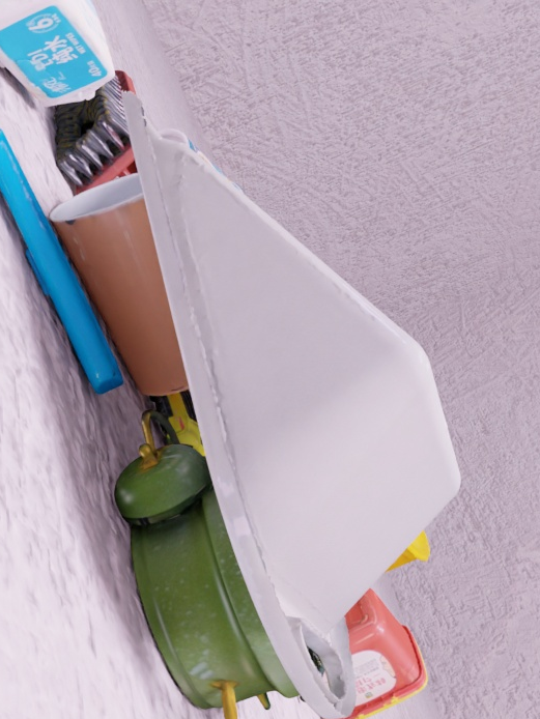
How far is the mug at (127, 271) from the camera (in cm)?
57.4
